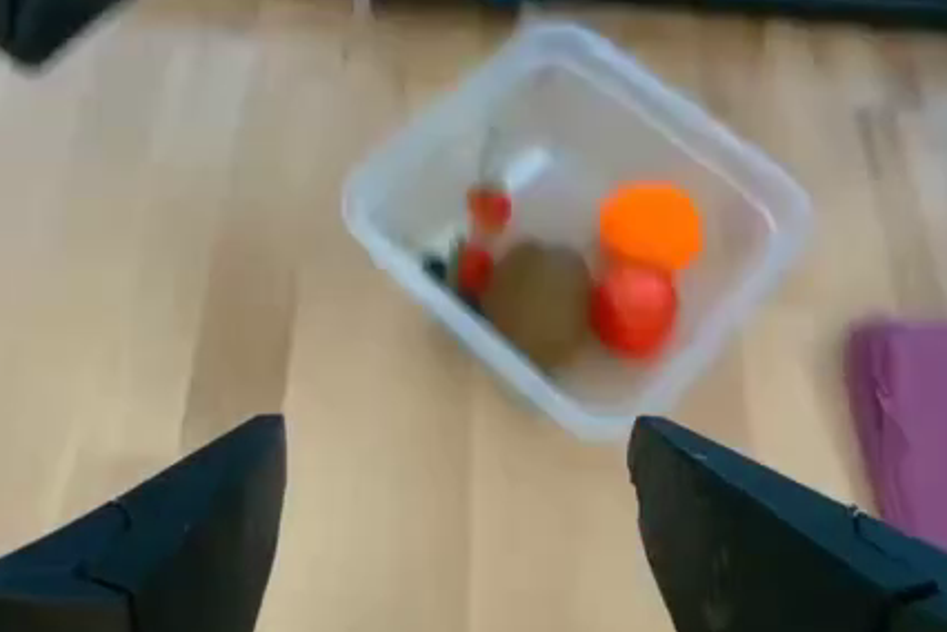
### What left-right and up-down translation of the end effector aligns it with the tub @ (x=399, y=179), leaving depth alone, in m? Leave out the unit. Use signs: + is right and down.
-0.008, -0.002

